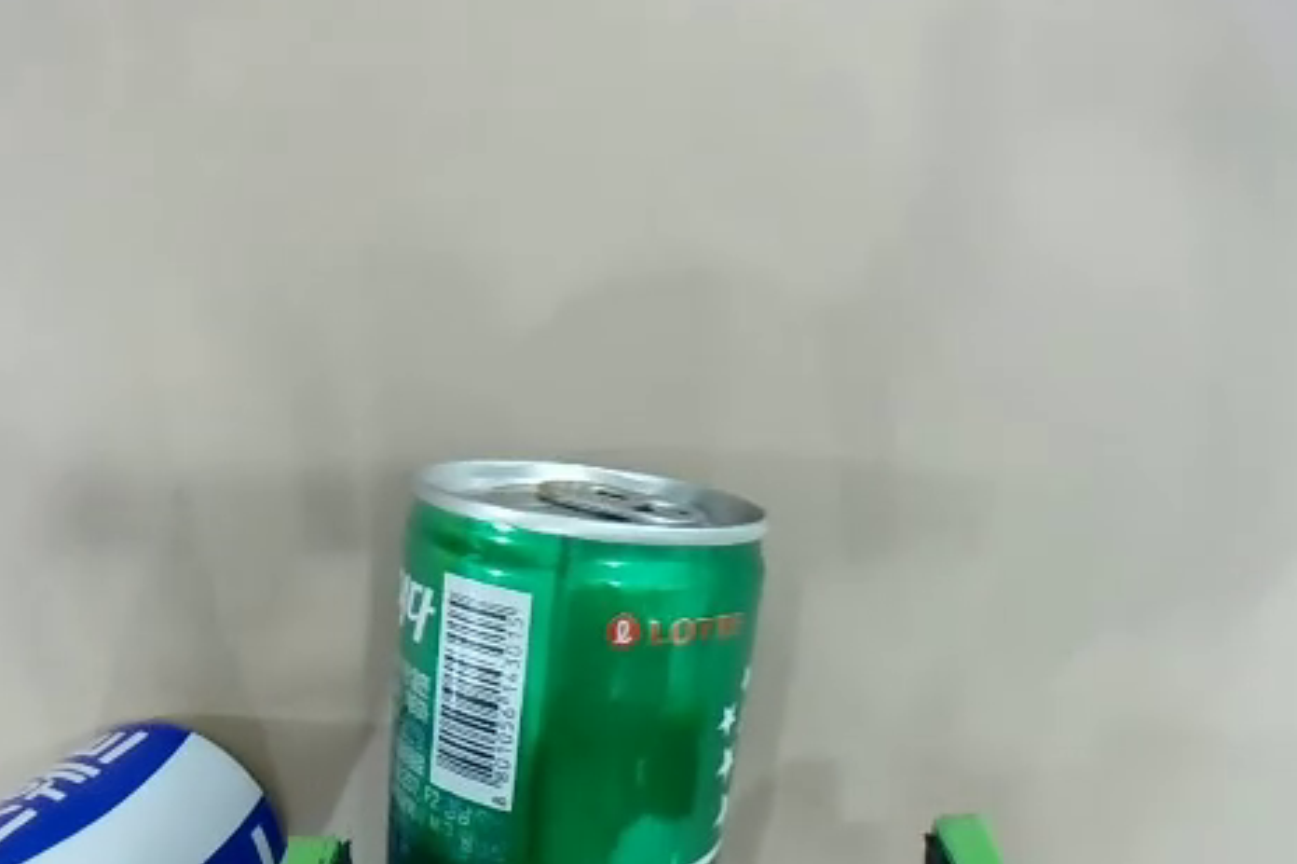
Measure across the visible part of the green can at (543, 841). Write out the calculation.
True size ≈ 4.7 cm
Endpoints: (387, 831), (717, 853)
Apparent size = √((717 − 387)² + (853 − 831)²) = 331 px
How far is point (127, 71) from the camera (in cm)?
15.7
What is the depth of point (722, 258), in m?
0.159
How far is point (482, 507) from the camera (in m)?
0.122
